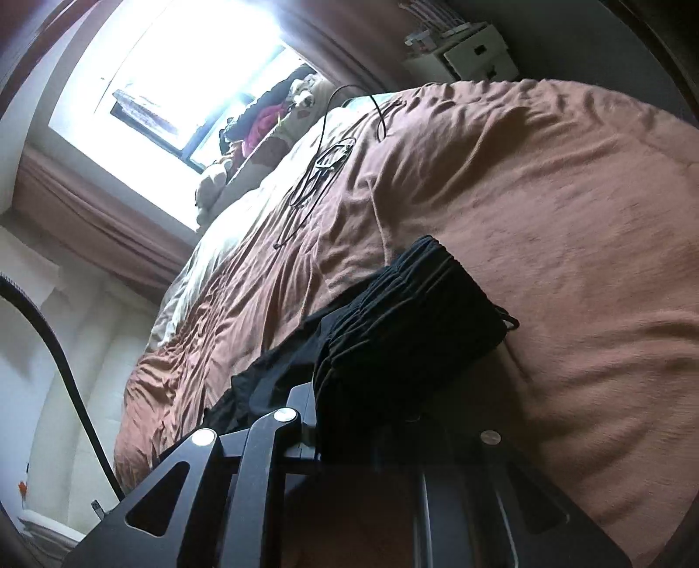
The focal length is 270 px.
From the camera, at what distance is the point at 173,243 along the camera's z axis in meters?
1.435

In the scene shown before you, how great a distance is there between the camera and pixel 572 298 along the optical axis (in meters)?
0.125

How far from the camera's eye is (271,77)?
65.62 inches

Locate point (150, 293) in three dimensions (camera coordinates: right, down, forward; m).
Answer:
(-1.288, -0.040, 1.537)

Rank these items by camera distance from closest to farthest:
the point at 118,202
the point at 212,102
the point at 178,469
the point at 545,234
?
1. the point at 178,469
2. the point at 545,234
3. the point at 118,202
4. the point at 212,102

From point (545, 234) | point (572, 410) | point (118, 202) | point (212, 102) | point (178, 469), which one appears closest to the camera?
point (178, 469)

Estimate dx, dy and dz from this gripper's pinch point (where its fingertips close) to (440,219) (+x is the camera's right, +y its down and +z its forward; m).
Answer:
(0.090, -0.112, 0.118)

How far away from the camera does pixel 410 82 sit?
105.1cm

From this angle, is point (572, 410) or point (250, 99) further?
point (250, 99)

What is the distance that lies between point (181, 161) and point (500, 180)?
248.9 centimetres

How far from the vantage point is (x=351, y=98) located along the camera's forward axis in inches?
44.79

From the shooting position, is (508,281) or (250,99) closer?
(508,281)

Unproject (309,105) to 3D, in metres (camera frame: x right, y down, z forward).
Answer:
(-0.180, -1.016, 1.206)

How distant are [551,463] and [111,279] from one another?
214.7cm

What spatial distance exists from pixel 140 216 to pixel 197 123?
1.062 metres

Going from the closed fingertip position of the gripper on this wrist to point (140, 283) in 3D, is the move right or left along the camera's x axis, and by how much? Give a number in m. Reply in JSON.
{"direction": "left", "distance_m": 1.336}

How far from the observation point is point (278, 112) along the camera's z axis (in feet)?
4.291

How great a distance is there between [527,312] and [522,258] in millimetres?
42

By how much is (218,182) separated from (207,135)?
102.3 centimetres

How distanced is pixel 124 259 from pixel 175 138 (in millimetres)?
1196

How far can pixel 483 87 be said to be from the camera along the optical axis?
300 millimetres

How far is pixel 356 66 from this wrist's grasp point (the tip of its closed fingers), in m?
1.439

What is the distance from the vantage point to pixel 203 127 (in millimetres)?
1792

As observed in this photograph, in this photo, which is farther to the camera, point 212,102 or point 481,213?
point 212,102

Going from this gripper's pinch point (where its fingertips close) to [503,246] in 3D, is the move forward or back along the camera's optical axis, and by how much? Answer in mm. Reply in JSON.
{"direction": "forward", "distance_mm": 53}

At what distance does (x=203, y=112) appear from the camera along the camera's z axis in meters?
1.713

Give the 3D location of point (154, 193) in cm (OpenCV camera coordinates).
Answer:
(-117.0, -65.4, 134.0)
